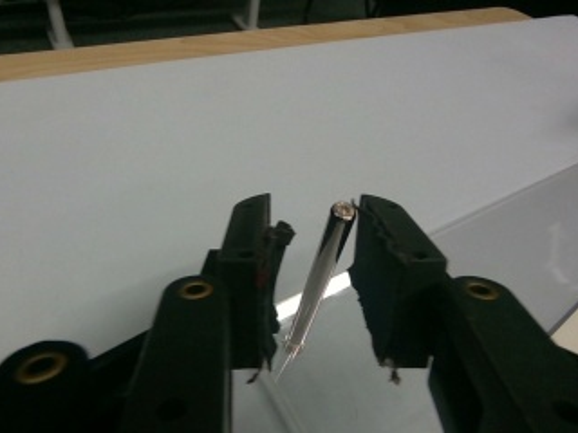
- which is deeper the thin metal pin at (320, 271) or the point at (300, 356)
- The point at (300, 356).
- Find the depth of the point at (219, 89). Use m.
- Approximately 0.245 m.
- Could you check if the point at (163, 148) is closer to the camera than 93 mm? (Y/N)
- N.
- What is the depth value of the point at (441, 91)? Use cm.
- Approximately 29.7 cm.
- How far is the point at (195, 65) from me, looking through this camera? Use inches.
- Approximately 10.2 in.
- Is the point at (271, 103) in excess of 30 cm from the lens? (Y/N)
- N.
